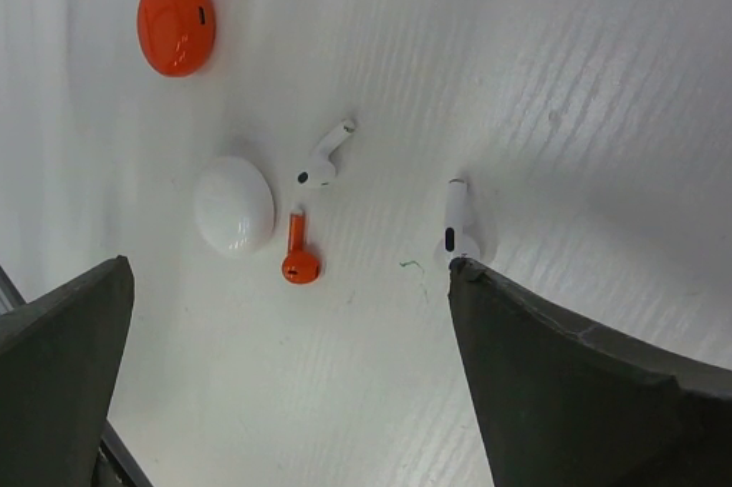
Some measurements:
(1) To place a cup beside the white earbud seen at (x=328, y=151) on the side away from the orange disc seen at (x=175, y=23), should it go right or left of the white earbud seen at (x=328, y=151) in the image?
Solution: right
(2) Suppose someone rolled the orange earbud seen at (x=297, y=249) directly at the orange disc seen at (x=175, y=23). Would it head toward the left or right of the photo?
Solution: left
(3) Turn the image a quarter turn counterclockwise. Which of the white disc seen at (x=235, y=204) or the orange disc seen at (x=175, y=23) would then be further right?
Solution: the white disc
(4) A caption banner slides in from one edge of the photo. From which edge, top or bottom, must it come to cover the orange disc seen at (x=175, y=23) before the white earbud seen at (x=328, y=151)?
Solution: top
